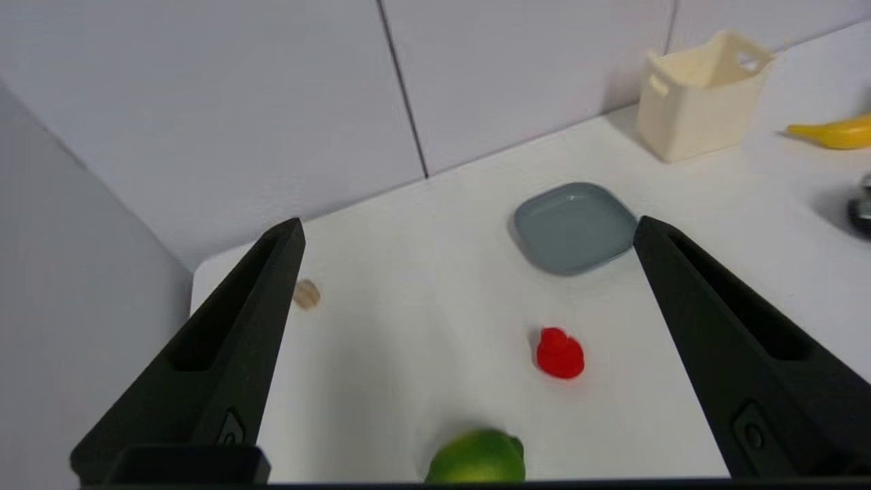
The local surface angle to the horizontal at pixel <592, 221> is 2 degrees.
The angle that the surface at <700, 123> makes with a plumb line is 1 degree.
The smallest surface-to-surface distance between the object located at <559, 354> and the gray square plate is 9.7 cm.
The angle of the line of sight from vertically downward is 43 degrees.
